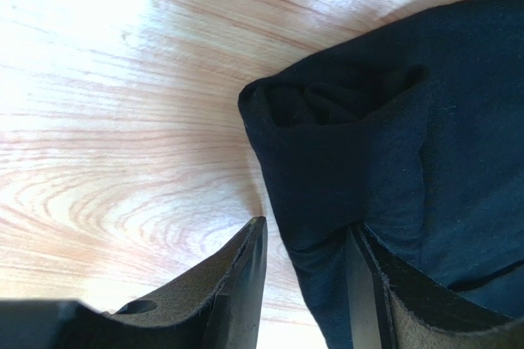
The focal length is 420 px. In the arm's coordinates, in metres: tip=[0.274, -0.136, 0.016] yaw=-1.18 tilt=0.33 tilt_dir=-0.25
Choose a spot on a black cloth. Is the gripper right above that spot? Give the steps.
Black cloth: at (495, 129)
Going straight down, the gripper lands at: (306, 229)
Offset right in the image: about 0.068 m
Offset up in the image: about 0.033 m
Image right, in the arm's axes = (cos(yaw), sin(yaw)) = (cos(-1.18), sin(-1.18)) = (0.381, -0.925)
Image up, in the arm's axes = (-sin(yaw), cos(yaw)) = (0.925, 0.381)
Move = offset right * image right + offset up * image up = 0.068 * (0.381, -0.925) + 0.033 * (0.925, 0.381) = (0.056, -0.050) m
Target = tip + move = (0.274, -0.136) + (0.056, -0.050) = (0.330, -0.186) m
Distance to move = sqrt(0.056^2 + (-0.050)^2) = 0.075 m
Lined up (within 0.02 m)? 0.075 >= 0.02, so no
